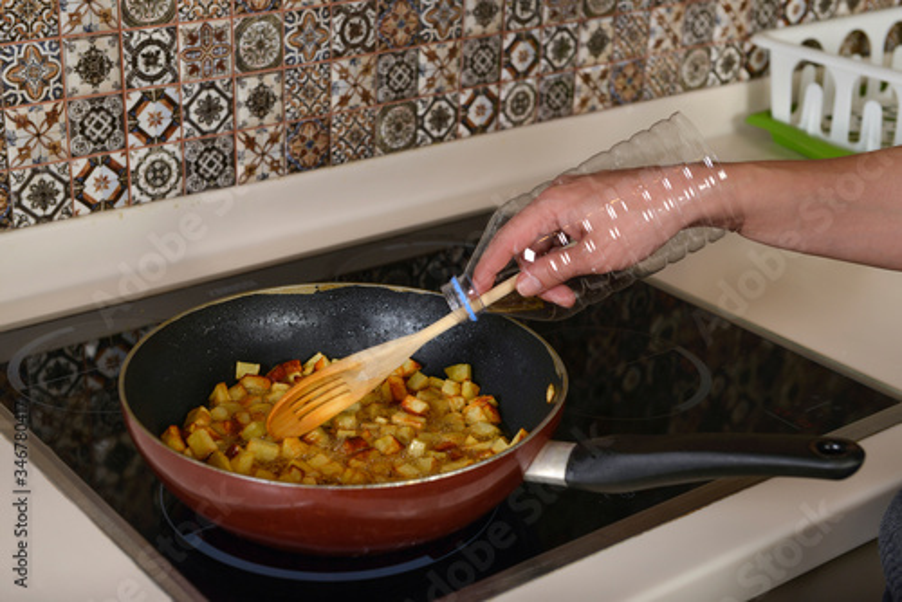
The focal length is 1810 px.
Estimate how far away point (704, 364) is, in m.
1.293
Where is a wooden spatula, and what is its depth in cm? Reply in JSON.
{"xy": [359, 373], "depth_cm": 113.8}
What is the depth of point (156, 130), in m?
1.322
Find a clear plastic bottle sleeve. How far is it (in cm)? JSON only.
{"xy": [659, 193], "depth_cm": 113.2}
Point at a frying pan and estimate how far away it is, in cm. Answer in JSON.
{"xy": [428, 500], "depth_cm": 101.6}
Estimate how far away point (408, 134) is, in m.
1.469
